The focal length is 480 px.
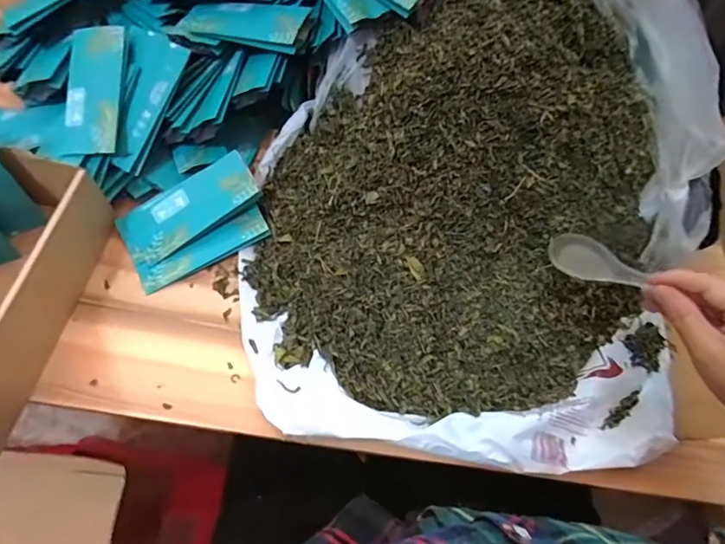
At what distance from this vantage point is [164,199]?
48.7cm

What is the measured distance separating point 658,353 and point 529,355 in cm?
13.1

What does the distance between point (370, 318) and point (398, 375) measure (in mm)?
56

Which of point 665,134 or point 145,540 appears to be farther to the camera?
point 145,540

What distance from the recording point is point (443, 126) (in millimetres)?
427

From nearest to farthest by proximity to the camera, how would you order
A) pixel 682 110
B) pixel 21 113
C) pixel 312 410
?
pixel 312 410 < pixel 682 110 < pixel 21 113

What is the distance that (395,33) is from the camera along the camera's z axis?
0.48 m

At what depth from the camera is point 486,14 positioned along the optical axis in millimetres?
447

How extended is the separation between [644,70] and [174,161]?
1.590 feet

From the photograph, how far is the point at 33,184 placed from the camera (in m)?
0.47

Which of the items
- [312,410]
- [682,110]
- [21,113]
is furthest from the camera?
[21,113]

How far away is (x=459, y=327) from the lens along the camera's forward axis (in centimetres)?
43.1

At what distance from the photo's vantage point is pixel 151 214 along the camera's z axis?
490 mm

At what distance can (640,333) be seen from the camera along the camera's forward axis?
454mm

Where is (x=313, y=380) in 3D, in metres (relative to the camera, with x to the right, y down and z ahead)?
(-0.044, 0.096, 0.425)

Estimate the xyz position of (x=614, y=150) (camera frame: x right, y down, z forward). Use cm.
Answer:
(23.1, -11.2, 44.2)

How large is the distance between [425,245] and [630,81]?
0.861 ft

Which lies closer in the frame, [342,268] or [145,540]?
[342,268]

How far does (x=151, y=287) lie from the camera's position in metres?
0.47

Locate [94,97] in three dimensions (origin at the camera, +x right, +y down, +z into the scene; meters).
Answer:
(-0.263, -0.172, 0.474)

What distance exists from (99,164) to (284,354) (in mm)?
266

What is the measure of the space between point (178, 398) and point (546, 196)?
377 millimetres
